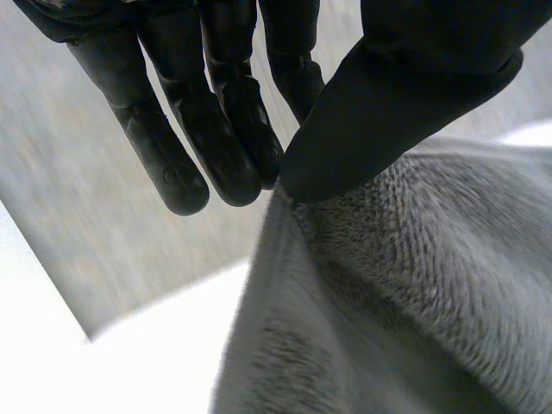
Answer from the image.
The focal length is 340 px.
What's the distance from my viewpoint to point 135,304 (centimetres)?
72.1 centimetres
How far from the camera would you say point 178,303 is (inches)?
27.6 inches
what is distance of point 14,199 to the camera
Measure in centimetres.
63.1 centimetres
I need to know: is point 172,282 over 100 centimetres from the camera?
no
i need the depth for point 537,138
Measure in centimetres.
81.2 centimetres
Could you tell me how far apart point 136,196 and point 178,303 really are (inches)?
9.3 inches
